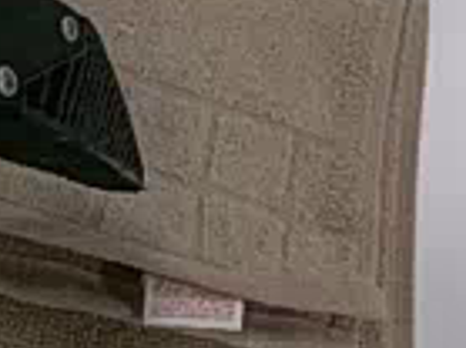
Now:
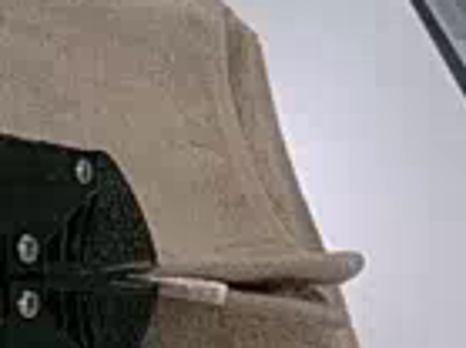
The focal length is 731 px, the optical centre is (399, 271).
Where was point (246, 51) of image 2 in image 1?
[420, 38]
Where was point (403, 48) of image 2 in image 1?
out of view
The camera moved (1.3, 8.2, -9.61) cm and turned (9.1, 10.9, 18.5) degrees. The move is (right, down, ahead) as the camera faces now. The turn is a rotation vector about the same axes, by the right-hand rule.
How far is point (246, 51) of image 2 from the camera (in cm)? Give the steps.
In image 1: (420, 38)
Lens distortion: small
With the camera's turn undone = (420, 38) rotated by (-9.1, -10.9, -18.5) degrees = (228, 183)
Disparity in y = 183 - 51 = 132 px
Pixels from centre = 183 - 271 = -88 px
Depth = (focal length · move down - pixels from centre · move ahead) / disparity = (731 · 8.2 - (-88) · (-9.61)) / 132 = (5994.2 - 845.68) / 132 = 5148.52 / 132 = 39.0 cm
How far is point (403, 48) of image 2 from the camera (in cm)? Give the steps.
In image 1: out of view, so can't triangulate
Depth ≈ 52.1 cm
